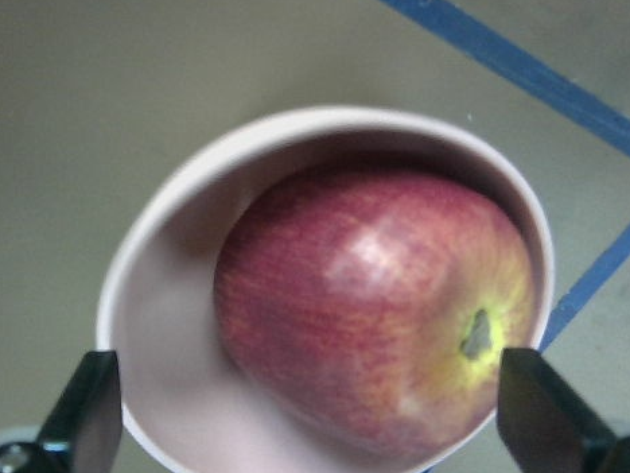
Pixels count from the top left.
(1) Is the gripper currently to the right of the bowl at (162,353), so that it must move left? (yes/no)
Solution: yes
(2) What distance along the pointing axis separates the jaws from the bowl at (162,353) (inches)? Reply in plain English.
Solution: Roughly 1.2 inches.
